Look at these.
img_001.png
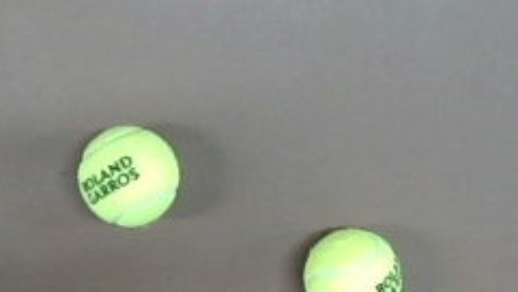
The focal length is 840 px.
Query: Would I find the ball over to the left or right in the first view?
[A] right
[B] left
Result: [B]
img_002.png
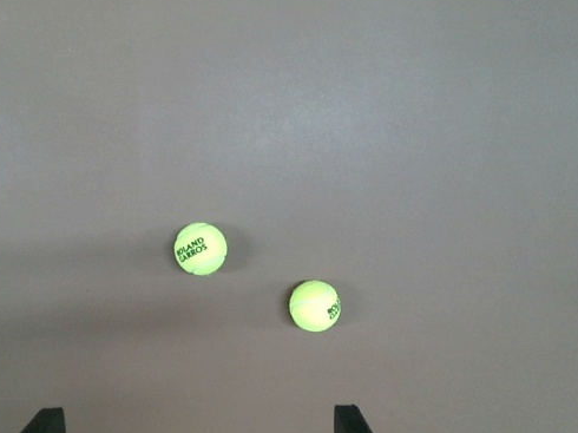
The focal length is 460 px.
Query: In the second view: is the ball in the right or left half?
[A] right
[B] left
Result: [B]
